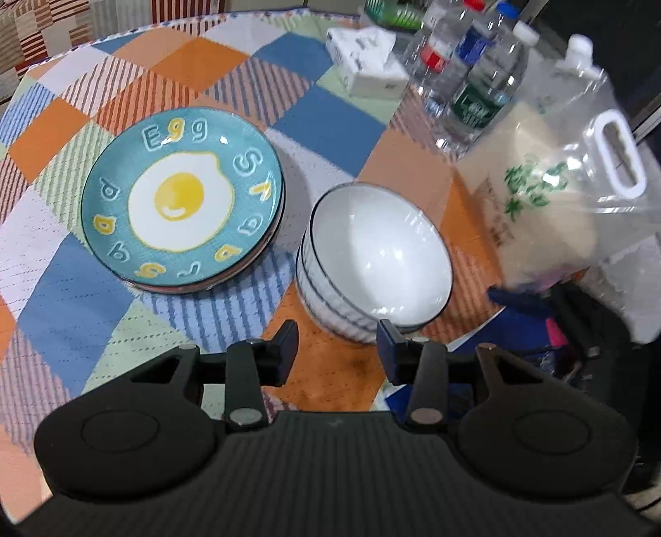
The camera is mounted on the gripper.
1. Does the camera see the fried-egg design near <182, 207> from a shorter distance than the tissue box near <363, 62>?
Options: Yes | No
Yes
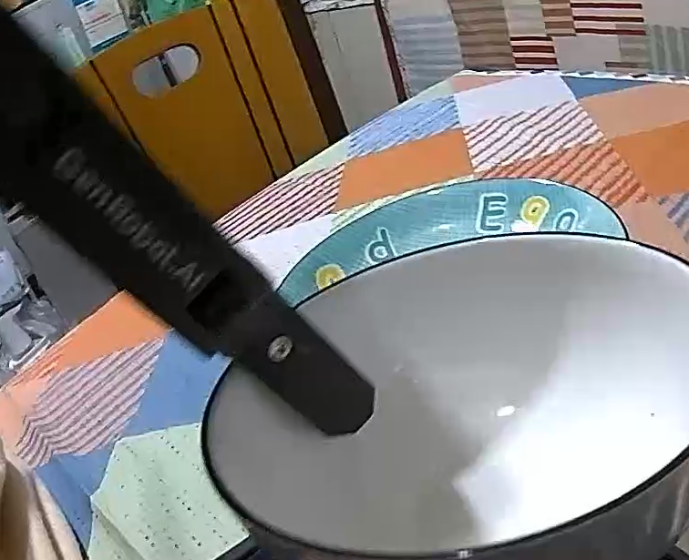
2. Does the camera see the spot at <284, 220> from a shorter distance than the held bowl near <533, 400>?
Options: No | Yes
No
